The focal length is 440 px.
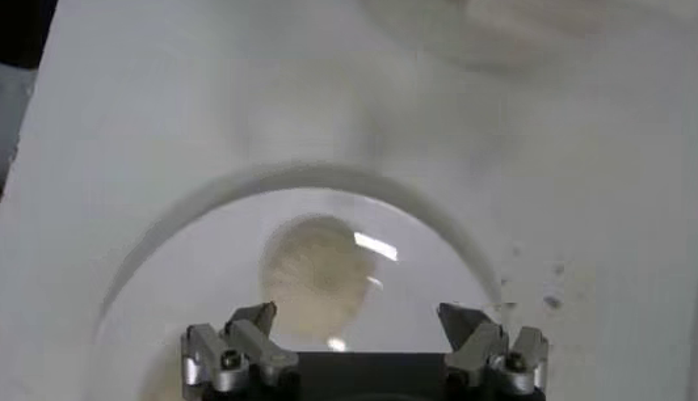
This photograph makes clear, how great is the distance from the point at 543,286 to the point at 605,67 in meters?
0.212

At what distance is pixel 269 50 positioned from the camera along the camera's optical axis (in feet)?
1.151

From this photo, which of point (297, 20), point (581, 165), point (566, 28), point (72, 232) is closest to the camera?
point (566, 28)

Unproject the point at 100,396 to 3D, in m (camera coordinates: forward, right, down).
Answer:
(0.288, -0.171, 0.134)

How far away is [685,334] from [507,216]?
0.694ft

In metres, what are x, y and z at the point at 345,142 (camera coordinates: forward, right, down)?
(0.357, -0.003, -0.047)

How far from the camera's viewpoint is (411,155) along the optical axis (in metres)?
0.367

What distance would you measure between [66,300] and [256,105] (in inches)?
7.93

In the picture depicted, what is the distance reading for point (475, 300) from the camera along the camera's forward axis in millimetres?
349

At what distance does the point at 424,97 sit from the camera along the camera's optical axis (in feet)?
1.225

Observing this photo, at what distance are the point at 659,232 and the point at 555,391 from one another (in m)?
0.178

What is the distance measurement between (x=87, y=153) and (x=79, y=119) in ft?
0.086

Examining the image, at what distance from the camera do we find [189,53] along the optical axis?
0.338 metres

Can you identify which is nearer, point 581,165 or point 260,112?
point 260,112

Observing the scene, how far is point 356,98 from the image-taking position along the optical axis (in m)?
0.362

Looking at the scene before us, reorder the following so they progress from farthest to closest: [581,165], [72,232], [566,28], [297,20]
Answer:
[581,165], [297,20], [72,232], [566,28]

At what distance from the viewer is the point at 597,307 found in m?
0.391

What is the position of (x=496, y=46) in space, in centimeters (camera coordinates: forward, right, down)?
(33.2, 11.1, -11.6)

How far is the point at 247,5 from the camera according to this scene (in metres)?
0.351

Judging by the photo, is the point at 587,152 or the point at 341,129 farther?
the point at 587,152

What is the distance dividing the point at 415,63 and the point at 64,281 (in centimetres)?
32.2

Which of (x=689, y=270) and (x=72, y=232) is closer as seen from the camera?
(x=72, y=232)

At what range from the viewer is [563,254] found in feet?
1.272
